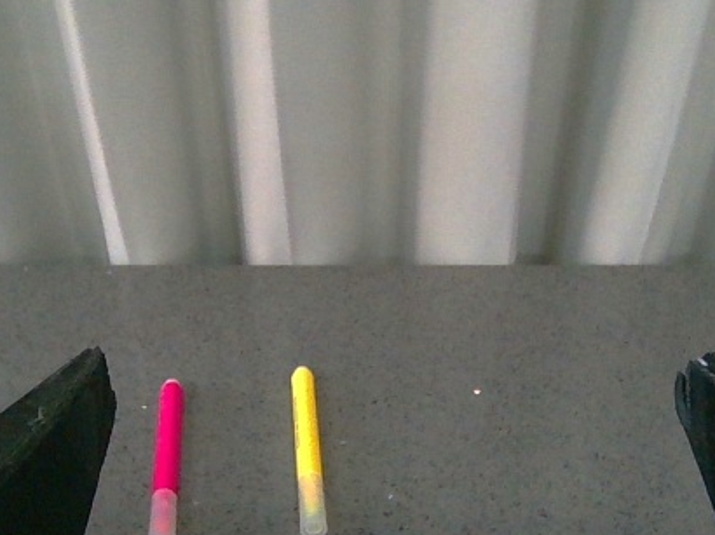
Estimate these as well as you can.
In the end effector frame, the vertical misalignment between the approach axis and the pink pen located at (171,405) is 11 inches down.
Horizontally, the yellow marker is offset from the gripper to the left.
Aligning the TCP with the pink pen requires a shift to the left.
Projected onto the approach axis, the distance from the fingertips to the yellow marker comes to 10 inches.
